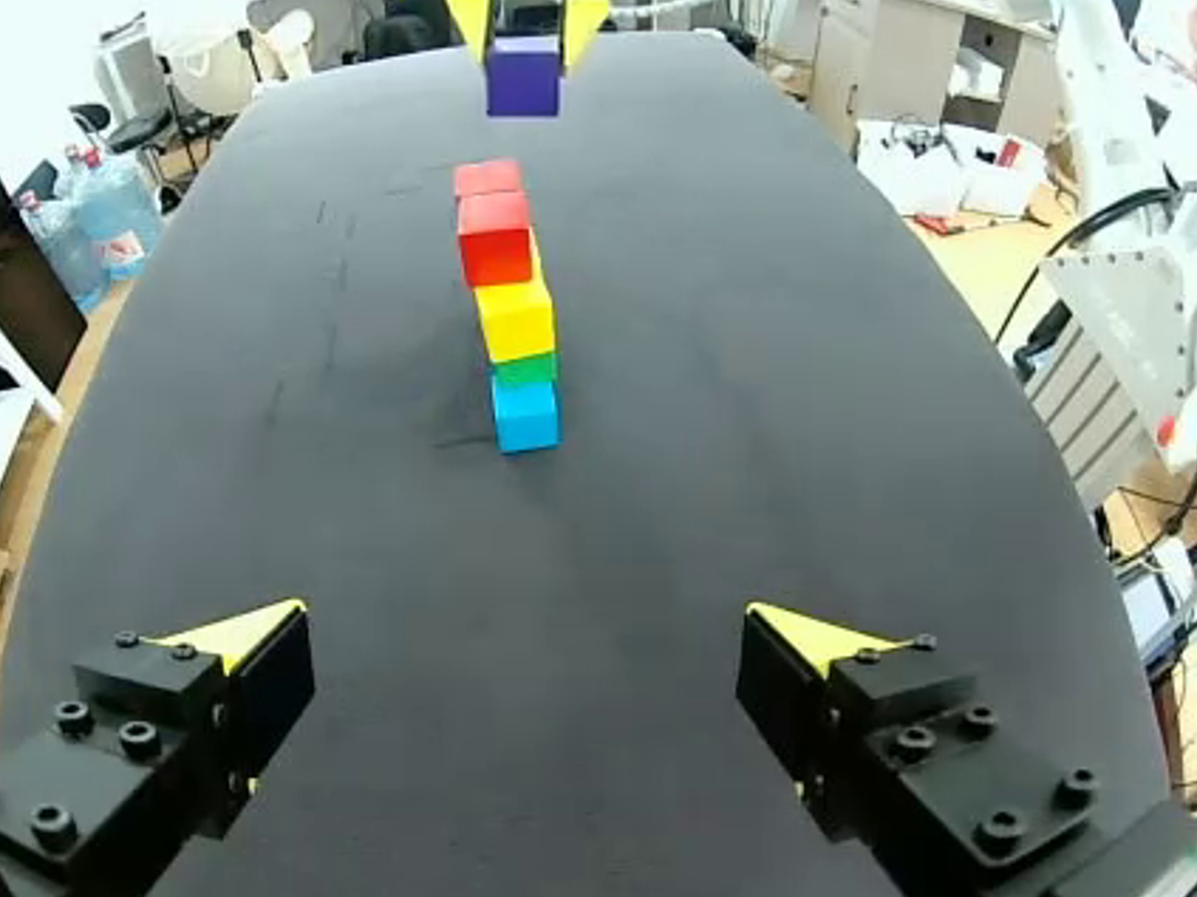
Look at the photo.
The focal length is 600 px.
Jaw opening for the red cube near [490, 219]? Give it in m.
about 0.030 metres
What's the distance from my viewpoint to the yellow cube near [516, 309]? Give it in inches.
about 10.0 inches
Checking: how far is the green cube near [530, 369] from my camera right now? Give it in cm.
about 28.4 centimetres
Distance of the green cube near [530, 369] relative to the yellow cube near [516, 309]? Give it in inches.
about 1.5 inches
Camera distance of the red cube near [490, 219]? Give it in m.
about 0.246 metres
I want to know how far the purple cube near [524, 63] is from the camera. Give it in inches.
about 8.5 inches
